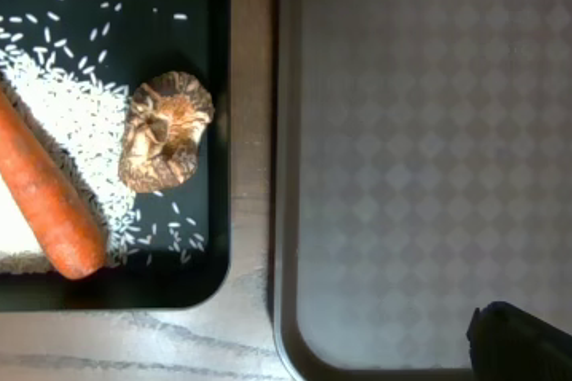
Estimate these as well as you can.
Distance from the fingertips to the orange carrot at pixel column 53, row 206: 7 inches.
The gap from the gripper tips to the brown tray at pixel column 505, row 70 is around 10 inches.
